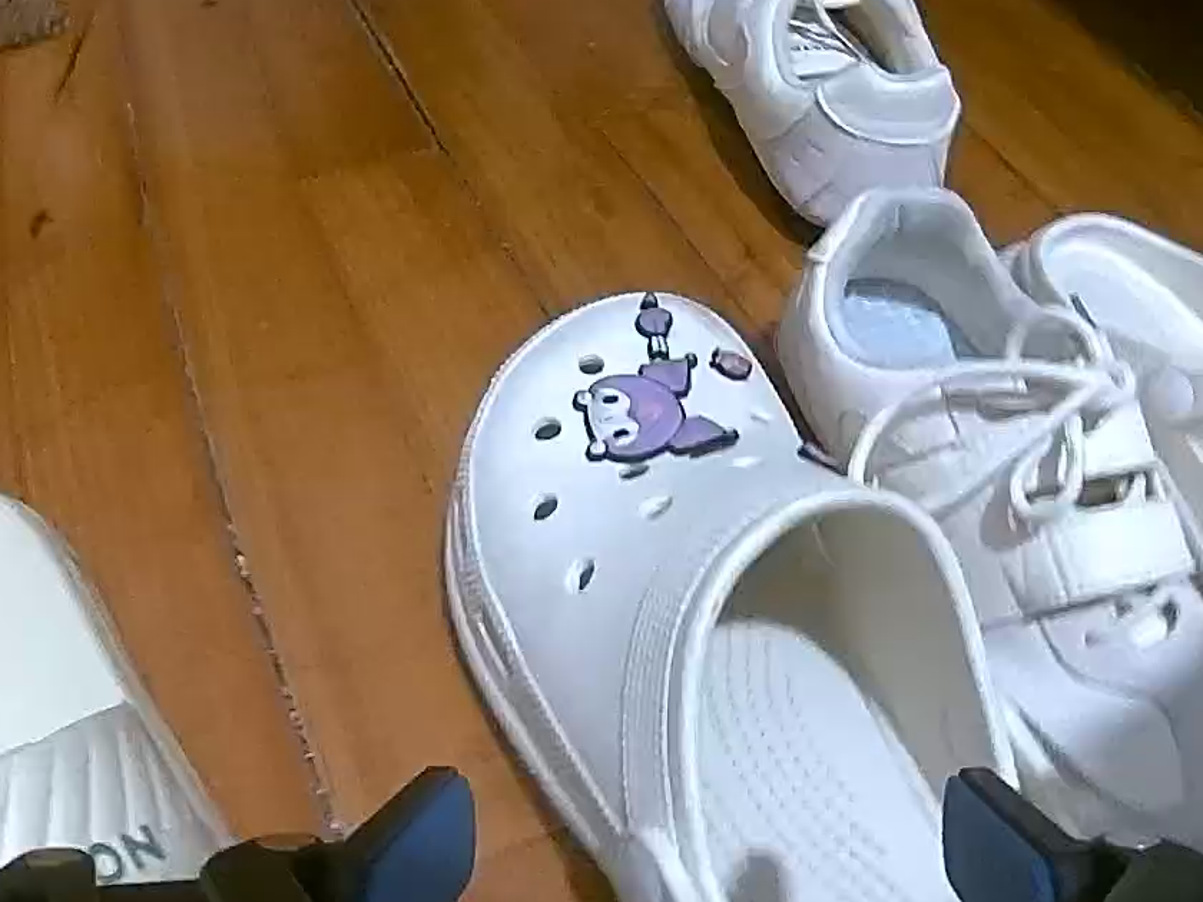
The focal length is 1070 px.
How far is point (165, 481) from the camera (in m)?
0.332
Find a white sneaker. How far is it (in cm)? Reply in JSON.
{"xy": [802, 26], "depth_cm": 42.5}
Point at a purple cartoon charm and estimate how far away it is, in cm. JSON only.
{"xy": [635, 414], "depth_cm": 27.2}
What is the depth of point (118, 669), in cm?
26.4
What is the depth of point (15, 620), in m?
0.261
